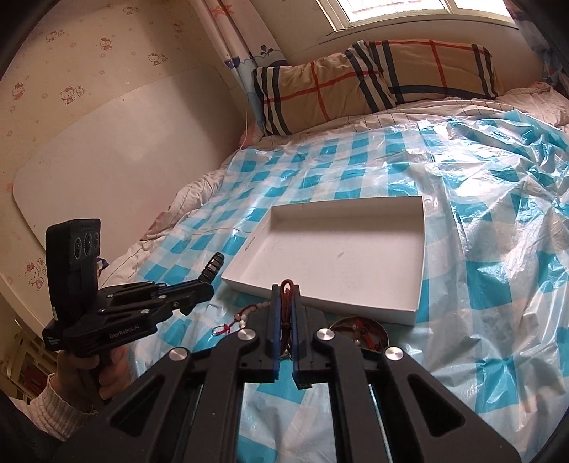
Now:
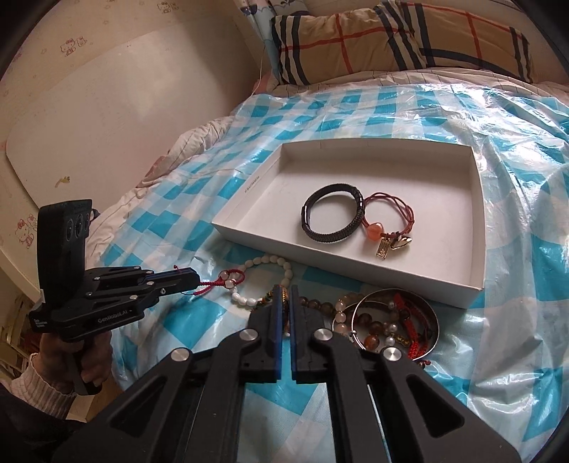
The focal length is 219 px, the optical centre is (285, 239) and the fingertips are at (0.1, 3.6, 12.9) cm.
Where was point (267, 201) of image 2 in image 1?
[263, 257]
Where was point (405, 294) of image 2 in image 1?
[364, 319]
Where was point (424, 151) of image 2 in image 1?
[385, 205]
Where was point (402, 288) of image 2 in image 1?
[361, 315]
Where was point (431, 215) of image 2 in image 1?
[387, 257]
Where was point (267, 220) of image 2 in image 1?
[264, 272]
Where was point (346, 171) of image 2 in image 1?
[324, 227]
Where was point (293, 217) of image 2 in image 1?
[284, 270]
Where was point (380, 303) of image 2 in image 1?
[346, 326]
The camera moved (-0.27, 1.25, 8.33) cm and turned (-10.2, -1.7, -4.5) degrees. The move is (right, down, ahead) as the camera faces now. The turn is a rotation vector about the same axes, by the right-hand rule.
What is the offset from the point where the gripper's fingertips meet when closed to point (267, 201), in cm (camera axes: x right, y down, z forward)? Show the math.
Same point in image 1: (263, 257)
Lens distortion: small
Corrected for the turn = (263, 257) rotated by (10.2, 1.7, 4.5) degrees = (270, 216)
Disparity in y = 216 - 201 = 15 px
Pixels from centre = 216 - 239 = -23 px
Depth = (focal length · move down - pixels from centre · move ahead) / disparity = (219 · 1.25 - (-23) · 8.33) / 15 = (273.75 - (-191.59)) / 15 = 465.34 / 15 = 31.0 cm
Right of the camera = (x - centre x) · depth / focal length = (267 - 285) · 31.0 / 219 = -2.5 cm
Down from the camera = (y - centre y) · depth / focal length = (201 - 239) · 31.0 / 219 = -5.4 cm
Offset = (right, down, depth) - fingertips = (-2.5, -5.4, 31.0) - (0.1, 3.6, 12.9) = (-2.6, -9.0, 18.1) cm
Between the fingers? no
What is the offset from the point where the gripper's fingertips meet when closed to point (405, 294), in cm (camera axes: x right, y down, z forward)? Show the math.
Same point in image 1: (364, 319)
Lens distortion: too large to triangulate
Depth by eye ≈ 14.3 cm
Right of the camera ≈ 9.0 cm
Down from the camera ≈ 4.1 cm
Offset = (right, down, depth) - fingertips = (9.0, 4.1, 14.3) - (0.1, 3.6, 12.9) = (8.9, 0.5, 1.4) cm
Between the fingers? no
